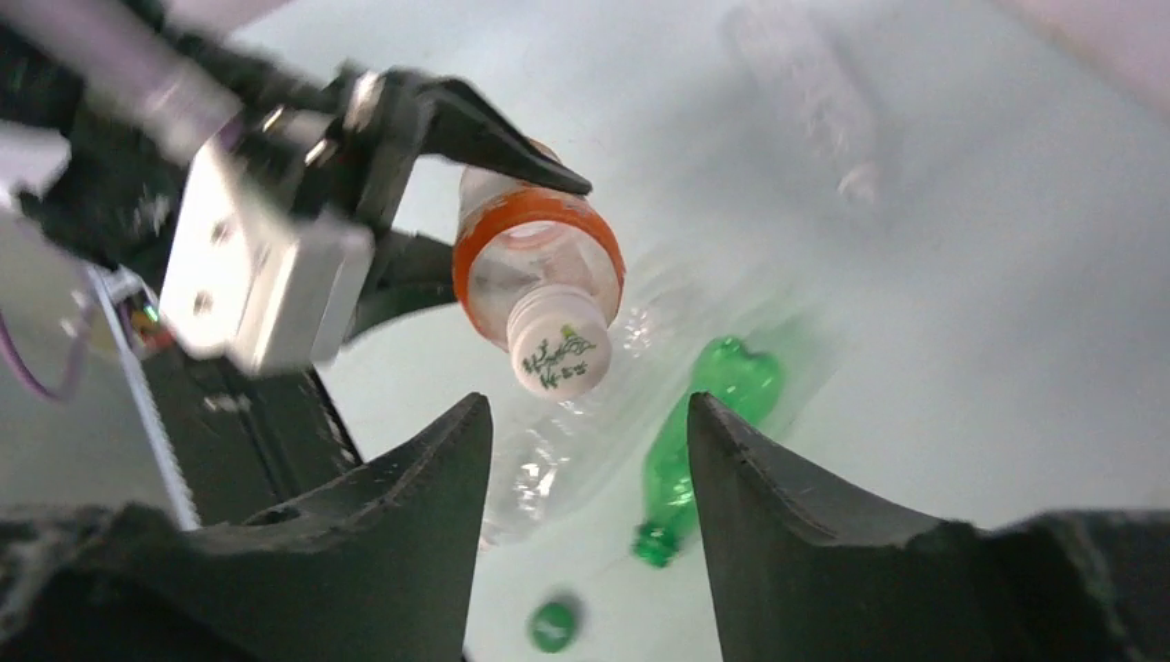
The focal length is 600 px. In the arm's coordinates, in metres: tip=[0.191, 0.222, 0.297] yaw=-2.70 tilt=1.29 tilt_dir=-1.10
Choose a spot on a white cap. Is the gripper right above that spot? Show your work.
White cap: at (558, 338)
Going straight down, the gripper lands at: (624, 521)
Error right in the image ≈ -0.009 m
Error up in the image ≈ 0.023 m
Image right, in the arm's axes = (cos(yaw), sin(yaw)) = (cos(-2.70), sin(-2.70)) = (-0.904, -0.427)
Image up, in the arm's axes = (-sin(yaw), cos(yaw)) = (0.427, -0.904)
Move = error right · image right + error up · image up = -0.009 · (-0.904, -0.427) + 0.023 · (0.427, -0.904) = (0.018, -0.017) m
Goal = tip + move = (0.191, 0.222) + (0.018, -0.017) = (0.209, 0.205) m
Distance to move = √(0.018² + (-0.017)²) = 0.025 m
Lined up (within 0.02 m)? 0.025 ≥ 0.02, so no
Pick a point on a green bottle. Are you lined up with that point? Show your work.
Green bottle: at (737, 373)
Going straight down, the gripper lands at: (624, 521)
Error right in the image ≈ 0.078 m
Error up in the image ≈ 0.087 m
Image right, in the arm's axes = (cos(yaw), sin(yaw)) = (cos(-2.70), sin(-2.70)) = (-0.904, -0.427)
Image up, in the arm's axes = (-sin(yaw), cos(yaw)) = (0.427, -0.904)
Move = error right · image right + error up · image up = 0.078 · (-0.904, -0.427) + 0.087 · (0.427, -0.904) = (-0.033, -0.112) m
Goal = tip + move = (0.191, 0.222) + (-0.033, -0.112) = (0.158, 0.110) m
Distance to move = √((-0.033)² + (-0.112)²) = 0.117 m
Lined up (within 0.02 m)? 0.117 ≥ 0.02, so no
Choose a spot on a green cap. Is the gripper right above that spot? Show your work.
Green cap: at (553, 619)
Going straight down, the gripper lands at: (624, 521)
Error right in the image ≈ -0.047 m
Error up in the image ≈ -0.063 m
Image right, in the arm's axes = (cos(yaw), sin(yaw)) = (cos(-2.70), sin(-2.70)) = (-0.904, -0.427)
Image up, in the arm's axes = (-sin(yaw), cos(yaw)) = (0.427, -0.904)
Move = error right · image right + error up · image up = -0.047 · (-0.904, -0.427) + (-0.063) · (0.427, -0.904) = (0.016, 0.077) m
Goal = tip + move = (0.191, 0.222) + (0.016, 0.077) = (0.207, 0.299) m
Distance to move = √(0.016² + 0.077²) = 0.079 m
Lined up (within 0.02 m)? 0.079 ≥ 0.02, so no
